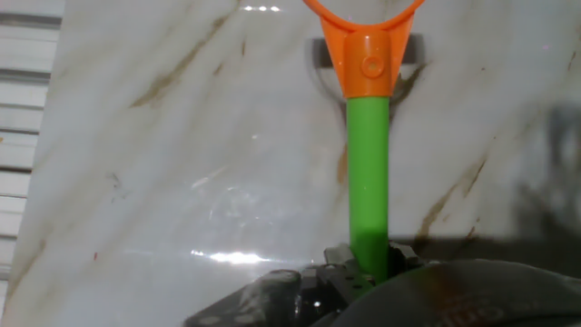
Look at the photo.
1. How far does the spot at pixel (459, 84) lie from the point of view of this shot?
Around 11.8 in
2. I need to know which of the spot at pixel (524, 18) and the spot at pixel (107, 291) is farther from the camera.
The spot at pixel (524, 18)
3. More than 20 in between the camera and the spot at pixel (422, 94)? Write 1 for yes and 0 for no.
0
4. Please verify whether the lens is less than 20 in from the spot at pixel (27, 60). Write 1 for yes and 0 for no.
1
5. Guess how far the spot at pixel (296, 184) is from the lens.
Around 11.2 in
